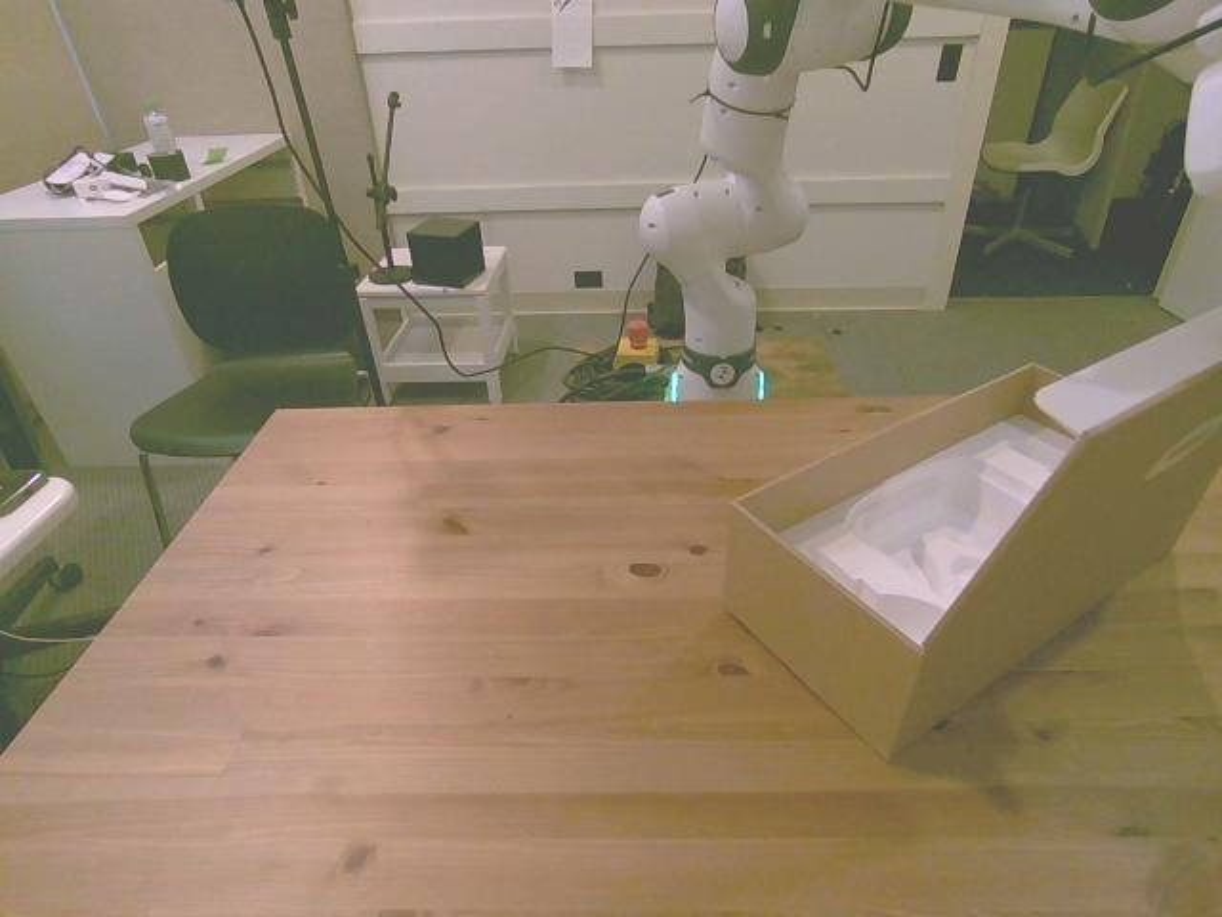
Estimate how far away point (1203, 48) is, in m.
0.40
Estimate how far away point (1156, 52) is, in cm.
49.1
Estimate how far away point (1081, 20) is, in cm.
59.8
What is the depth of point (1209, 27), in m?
0.40
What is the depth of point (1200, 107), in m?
0.39
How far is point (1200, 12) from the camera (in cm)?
44.5
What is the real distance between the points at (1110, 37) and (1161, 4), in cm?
16.7
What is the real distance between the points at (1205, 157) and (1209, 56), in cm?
6.6
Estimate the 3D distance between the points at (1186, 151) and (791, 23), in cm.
45.5
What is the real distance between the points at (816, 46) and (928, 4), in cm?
13.9
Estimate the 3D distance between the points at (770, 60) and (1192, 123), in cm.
46.7
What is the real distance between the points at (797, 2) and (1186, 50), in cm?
35.3
